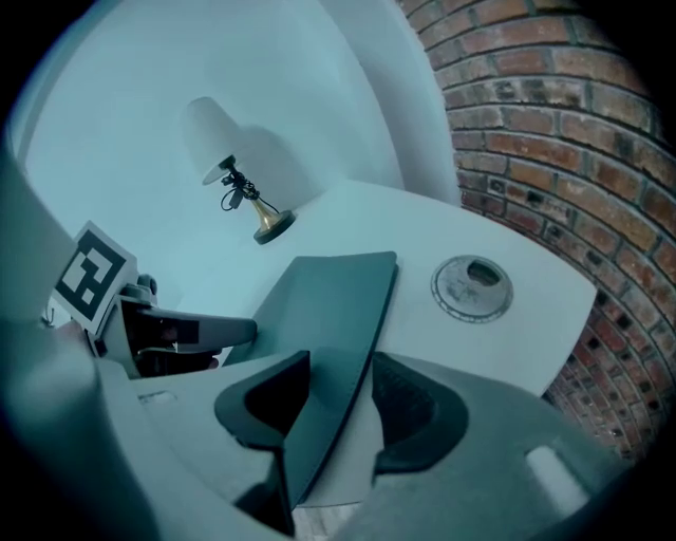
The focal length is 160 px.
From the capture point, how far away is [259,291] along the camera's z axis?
0.818ft

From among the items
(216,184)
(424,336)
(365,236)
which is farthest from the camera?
(216,184)

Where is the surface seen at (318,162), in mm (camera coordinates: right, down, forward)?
(-61, -341, 446)

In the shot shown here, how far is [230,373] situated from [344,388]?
7.6cm

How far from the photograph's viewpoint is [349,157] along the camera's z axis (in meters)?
0.460

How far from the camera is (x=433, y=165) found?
392 mm

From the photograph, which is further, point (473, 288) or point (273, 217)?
point (273, 217)

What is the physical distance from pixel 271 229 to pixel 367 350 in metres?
0.376

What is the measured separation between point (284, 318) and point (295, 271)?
6.5 cm

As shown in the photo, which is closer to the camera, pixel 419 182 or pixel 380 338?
pixel 380 338

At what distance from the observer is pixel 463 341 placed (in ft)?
0.287

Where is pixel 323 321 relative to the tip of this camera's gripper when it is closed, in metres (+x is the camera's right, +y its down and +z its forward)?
(-0.005, -0.009, 0.025)

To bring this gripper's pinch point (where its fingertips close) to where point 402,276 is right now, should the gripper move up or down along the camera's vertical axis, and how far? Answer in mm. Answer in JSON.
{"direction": "up", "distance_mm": 47}

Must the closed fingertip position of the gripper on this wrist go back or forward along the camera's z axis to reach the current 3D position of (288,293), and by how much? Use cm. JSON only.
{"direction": "forward", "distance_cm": 6.1}

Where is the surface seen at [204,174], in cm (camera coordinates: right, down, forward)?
(-29.3, -20.9, 25.8)

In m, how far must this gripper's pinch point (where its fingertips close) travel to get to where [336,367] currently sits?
0.019

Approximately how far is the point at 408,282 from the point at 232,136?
422 mm

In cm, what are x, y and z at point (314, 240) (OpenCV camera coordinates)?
(-4.2, -5.3, 28.1)

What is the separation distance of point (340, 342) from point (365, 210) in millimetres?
231

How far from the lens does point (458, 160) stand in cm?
35.7

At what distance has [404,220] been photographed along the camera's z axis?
20.7 cm

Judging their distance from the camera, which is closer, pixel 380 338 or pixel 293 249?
pixel 380 338

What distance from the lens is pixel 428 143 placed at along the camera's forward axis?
1.147 ft

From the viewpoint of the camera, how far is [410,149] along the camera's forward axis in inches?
13.98

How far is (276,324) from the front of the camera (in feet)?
0.483

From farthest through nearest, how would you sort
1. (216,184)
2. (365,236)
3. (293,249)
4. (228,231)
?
(228,231)
(216,184)
(293,249)
(365,236)

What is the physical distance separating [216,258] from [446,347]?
68.5 cm
